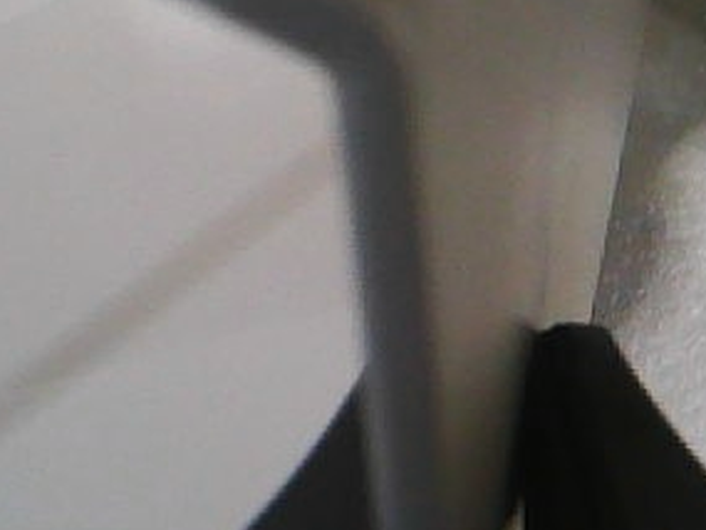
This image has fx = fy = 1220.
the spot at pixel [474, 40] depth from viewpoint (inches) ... 2
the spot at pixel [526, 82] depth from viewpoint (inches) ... 3
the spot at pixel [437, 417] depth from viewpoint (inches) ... 4
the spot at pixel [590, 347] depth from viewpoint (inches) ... 4
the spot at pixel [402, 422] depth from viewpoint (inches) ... 4
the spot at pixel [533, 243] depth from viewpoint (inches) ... 4
